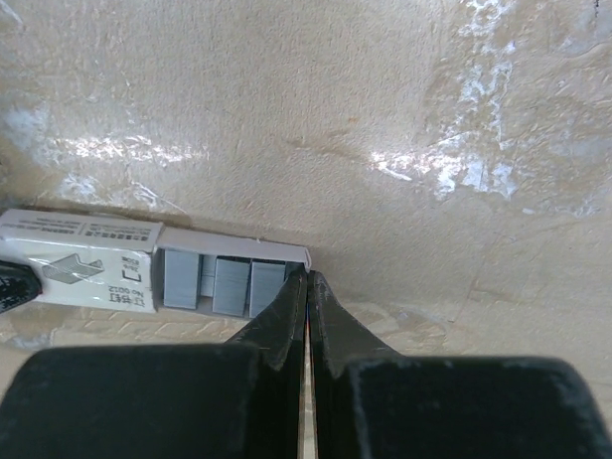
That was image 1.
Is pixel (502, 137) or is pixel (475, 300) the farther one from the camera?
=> pixel (475, 300)
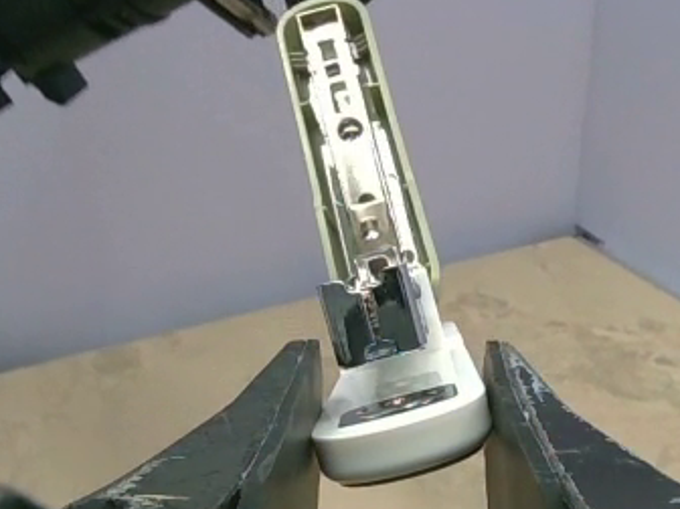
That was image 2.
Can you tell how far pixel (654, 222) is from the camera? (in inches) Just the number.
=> 34.8
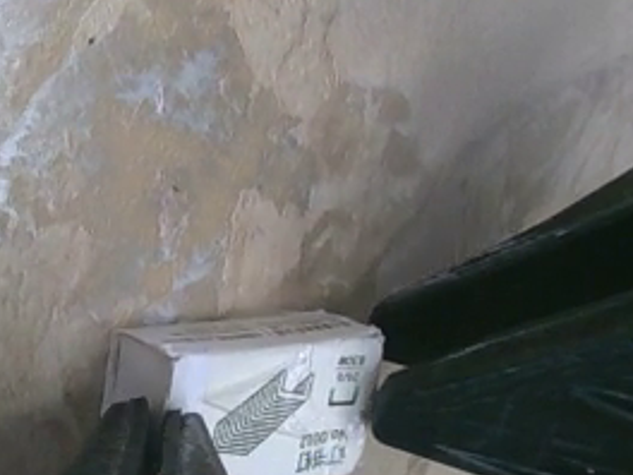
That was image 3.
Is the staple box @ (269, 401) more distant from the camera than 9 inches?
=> Nope
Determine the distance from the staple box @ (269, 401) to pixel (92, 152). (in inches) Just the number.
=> 2.1
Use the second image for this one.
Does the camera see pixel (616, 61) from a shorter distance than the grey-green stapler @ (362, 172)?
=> Nope
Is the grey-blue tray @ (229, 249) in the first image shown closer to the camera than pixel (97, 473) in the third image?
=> Nope
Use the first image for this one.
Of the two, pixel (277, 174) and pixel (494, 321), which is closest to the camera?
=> pixel (277, 174)
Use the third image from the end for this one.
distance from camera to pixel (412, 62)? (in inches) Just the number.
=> 4.8
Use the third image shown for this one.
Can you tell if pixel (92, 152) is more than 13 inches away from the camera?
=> Nope
